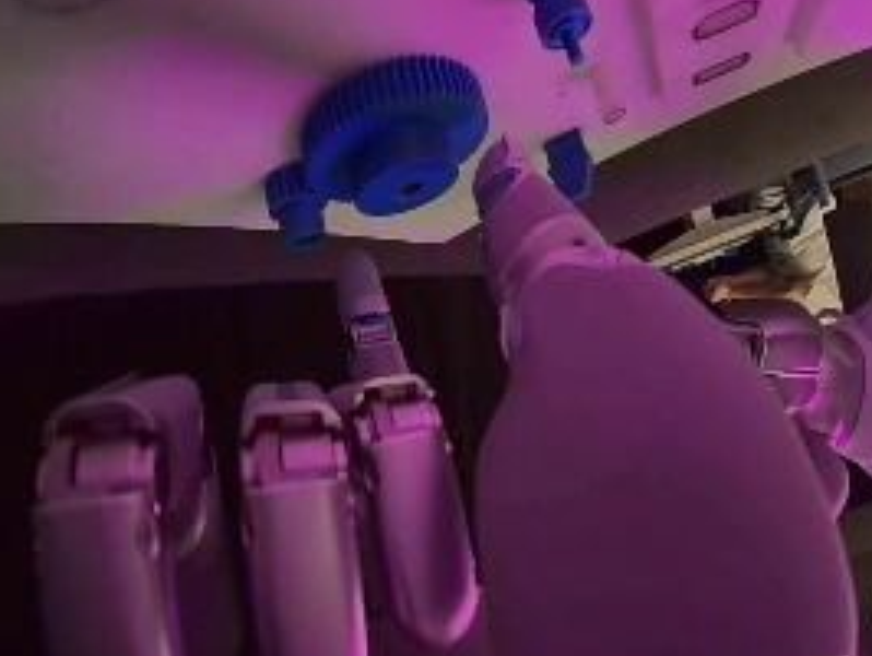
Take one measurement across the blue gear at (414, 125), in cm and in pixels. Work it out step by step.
Actual span: about 5.8 cm
Edges: (308, 179), (481, 92)
Span in pixels = sqrt((481 - 308)^2 + (179 - 92)^2) = 194 px
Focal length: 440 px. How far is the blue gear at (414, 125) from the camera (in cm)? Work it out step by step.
Depth = focal length * actual span / span in pixels = 440 * 5.8 / 194 = 13.2 cm
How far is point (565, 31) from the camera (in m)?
0.10
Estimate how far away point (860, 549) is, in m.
1.92
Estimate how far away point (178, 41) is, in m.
0.07
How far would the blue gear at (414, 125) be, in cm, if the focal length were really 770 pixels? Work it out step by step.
Depth = focal length * actual span / span in pixels = 770 * 5.8 / 194 = 23.0 cm
